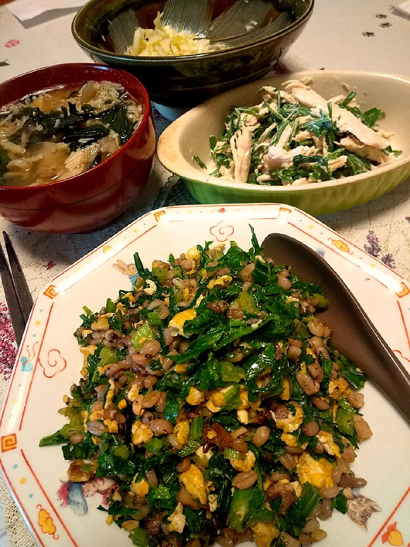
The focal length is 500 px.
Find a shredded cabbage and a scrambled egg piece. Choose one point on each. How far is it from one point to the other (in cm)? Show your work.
Shredded cabbage: pixel (168, 42), depth ≈ 43.6 cm
Scrambled egg piece: pixel (314, 472), depth ≈ 25.9 cm
Gap in the image plane ≈ 31.7 cm
Depth gap = 43.6 - 25.9 = 17.7 cm
Distance = sqrt(gap in the image plane^2 + depth gap^2) = sqrt(31.7^2 + 17.7^2) = 36.3 cm
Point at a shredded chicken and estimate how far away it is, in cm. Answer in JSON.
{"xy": [337, 115], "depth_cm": 39.2}
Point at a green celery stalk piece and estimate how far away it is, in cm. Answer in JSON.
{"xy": [239, 508], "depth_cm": 24.9}
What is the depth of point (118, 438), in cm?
26.9
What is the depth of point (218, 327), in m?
0.267
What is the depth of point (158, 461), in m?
0.260
